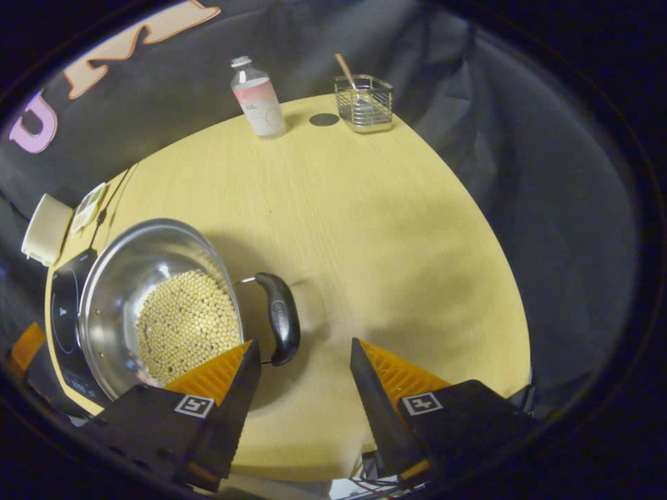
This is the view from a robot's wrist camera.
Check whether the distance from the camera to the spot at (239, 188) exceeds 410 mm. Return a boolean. False
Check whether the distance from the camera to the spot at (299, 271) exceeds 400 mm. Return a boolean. False
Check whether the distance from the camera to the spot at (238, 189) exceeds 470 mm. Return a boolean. False
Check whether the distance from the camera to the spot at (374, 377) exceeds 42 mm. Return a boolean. True
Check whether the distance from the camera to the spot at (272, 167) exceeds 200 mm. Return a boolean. True
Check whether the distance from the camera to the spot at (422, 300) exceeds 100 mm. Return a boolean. True
